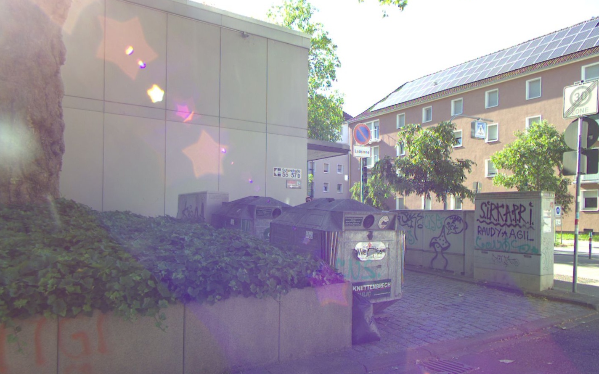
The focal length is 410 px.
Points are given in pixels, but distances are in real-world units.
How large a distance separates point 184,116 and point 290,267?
9.06 meters

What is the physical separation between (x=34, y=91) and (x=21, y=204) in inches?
65.2

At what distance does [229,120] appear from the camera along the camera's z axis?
13022 millimetres

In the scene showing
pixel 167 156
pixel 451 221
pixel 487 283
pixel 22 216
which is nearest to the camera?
pixel 22 216

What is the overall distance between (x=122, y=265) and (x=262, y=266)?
1.34 metres

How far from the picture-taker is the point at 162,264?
369 centimetres

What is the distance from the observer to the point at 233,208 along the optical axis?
7.80 metres

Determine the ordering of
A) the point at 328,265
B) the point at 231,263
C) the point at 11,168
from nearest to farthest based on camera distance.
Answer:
the point at 231,263 < the point at 328,265 < the point at 11,168

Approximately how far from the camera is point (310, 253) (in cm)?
512

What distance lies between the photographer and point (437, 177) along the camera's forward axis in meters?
17.1

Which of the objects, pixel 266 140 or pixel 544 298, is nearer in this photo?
pixel 544 298

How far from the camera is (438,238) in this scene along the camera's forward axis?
33.4 feet

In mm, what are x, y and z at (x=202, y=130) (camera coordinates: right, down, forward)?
(-2940, -1640, 12545)

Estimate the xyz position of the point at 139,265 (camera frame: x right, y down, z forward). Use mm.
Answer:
(-1454, 685, 3654)

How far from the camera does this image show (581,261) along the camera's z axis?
1257 centimetres

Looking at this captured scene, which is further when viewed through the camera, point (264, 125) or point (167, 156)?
point (264, 125)

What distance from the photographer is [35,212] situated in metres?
5.74

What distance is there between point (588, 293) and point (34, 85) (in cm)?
980

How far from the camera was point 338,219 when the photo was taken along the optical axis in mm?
5320

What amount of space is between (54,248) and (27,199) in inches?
121

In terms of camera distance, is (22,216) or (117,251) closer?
(117,251)

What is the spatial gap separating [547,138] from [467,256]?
55.2 feet

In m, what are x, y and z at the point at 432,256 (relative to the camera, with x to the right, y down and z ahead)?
(3.26, 1.67, 10.32)
